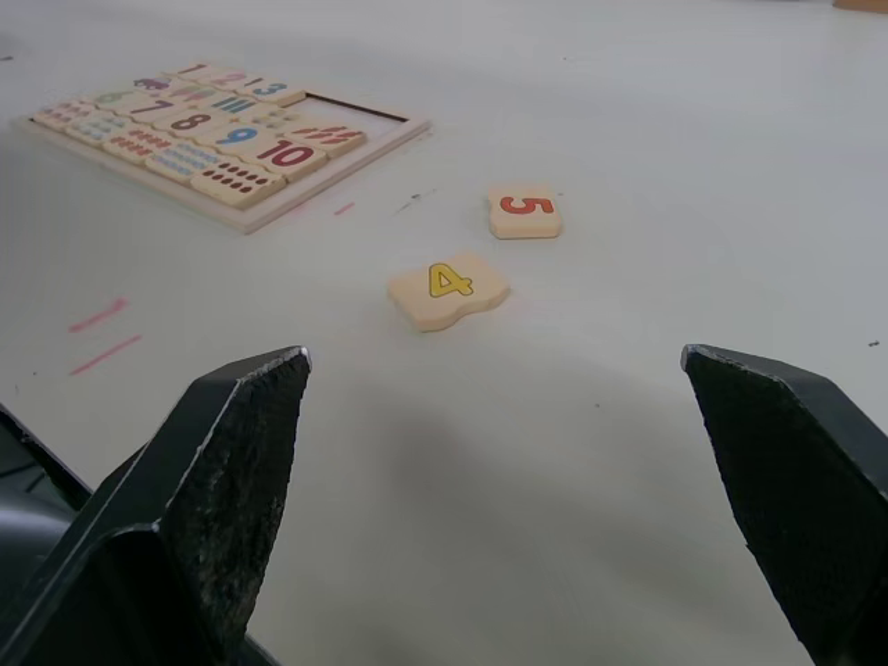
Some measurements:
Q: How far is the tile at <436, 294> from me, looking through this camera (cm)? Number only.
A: 18.1
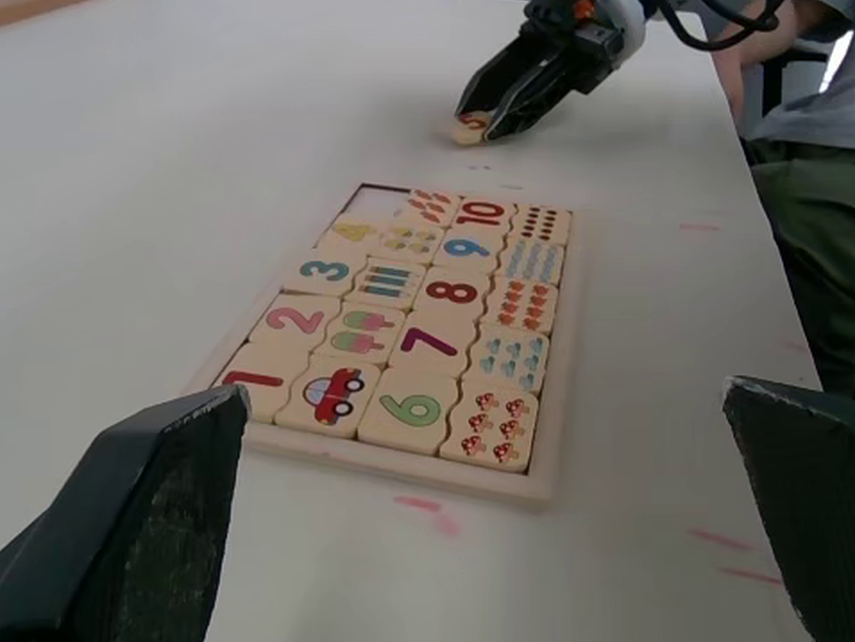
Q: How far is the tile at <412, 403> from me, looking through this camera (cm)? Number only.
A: 24.0
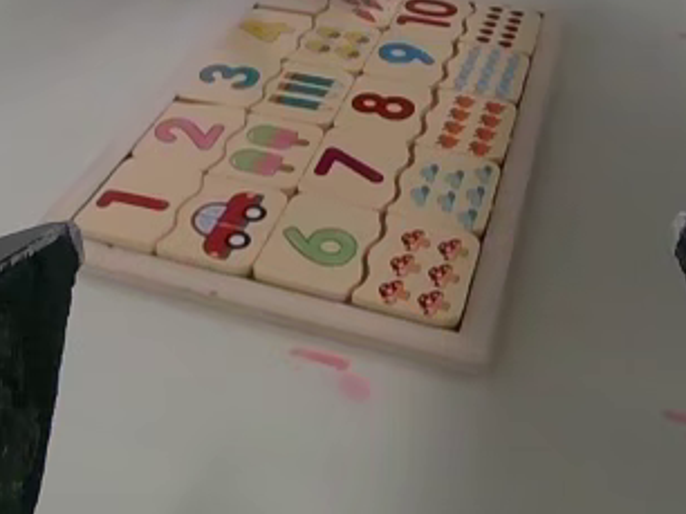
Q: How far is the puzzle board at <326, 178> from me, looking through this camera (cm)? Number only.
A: 26.7
